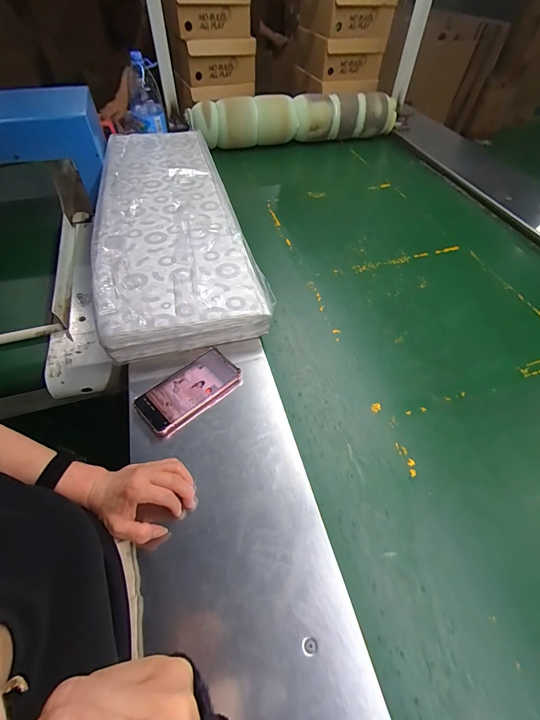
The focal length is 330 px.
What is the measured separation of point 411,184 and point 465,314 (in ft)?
2.07

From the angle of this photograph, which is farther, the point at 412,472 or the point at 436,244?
the point at 436,244

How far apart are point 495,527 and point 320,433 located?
0.27 metres

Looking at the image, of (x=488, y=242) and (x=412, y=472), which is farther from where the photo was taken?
(x=488, y=242)

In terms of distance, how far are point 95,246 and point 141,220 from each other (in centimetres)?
13.2

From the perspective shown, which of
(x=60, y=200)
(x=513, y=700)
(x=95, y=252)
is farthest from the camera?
(x=60, y=200)

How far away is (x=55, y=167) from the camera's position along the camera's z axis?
1.04 m

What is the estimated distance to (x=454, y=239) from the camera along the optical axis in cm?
89.8

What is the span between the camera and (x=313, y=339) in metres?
0.66

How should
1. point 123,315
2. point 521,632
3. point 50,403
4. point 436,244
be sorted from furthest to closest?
point 50,403
point 436,244
point 123,315
point 521,632

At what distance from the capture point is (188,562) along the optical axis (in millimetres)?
390

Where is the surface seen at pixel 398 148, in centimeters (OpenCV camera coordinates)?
(50.2, -82.5, 129.2)

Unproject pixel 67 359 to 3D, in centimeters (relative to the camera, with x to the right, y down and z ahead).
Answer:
(-40.4, -0.1, 66.0)

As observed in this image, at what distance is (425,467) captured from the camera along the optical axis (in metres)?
0.51

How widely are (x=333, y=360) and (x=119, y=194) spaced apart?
657 millimetres

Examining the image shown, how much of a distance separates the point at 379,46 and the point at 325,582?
1771mm

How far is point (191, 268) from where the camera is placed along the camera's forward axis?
0.65m

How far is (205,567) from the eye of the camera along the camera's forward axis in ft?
1.27

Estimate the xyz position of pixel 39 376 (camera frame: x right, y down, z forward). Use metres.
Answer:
(-0.463, 0.032, 0.663)

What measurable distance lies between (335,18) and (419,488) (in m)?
1.66

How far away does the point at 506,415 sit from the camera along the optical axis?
22.20 inches

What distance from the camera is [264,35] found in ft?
6.22
